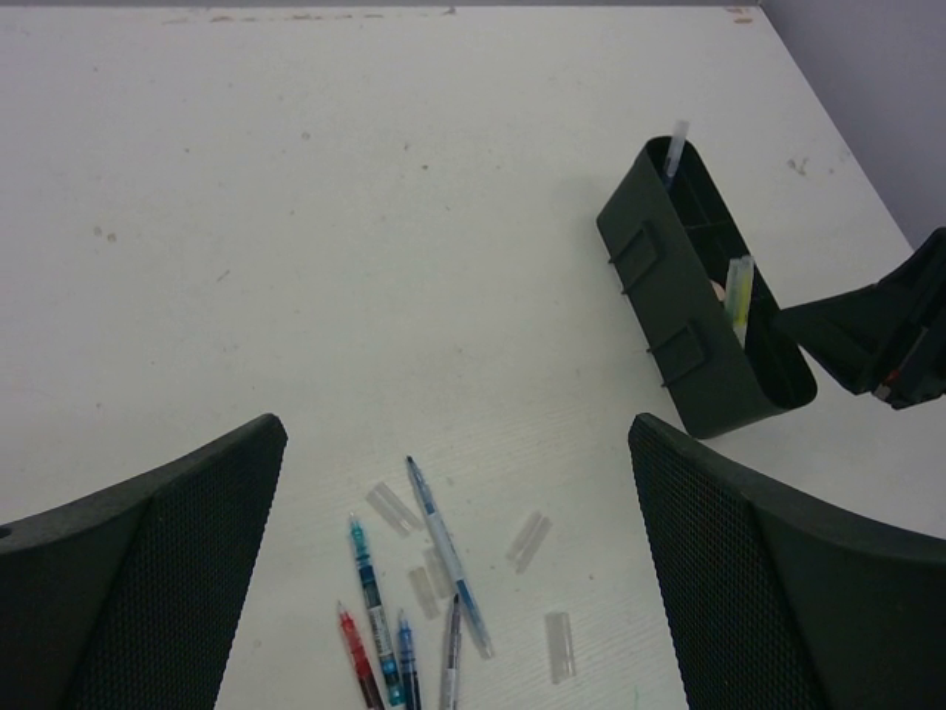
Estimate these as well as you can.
How far is it, along the gripper's heading, from the fingertips to the blue pen at <438, 531>, in mm? Tell me briefly. 97 mm from the fingertips.
What left-right shift would put the TCP in line with the blue pen at <438, 531>, in mm? Tell me briefly. Just about 22 mm left.
What's the sideways correction so the jaws line up with the red pen at <359, 658>, in mm? Tell me briefly. Maybe 69 mm left.
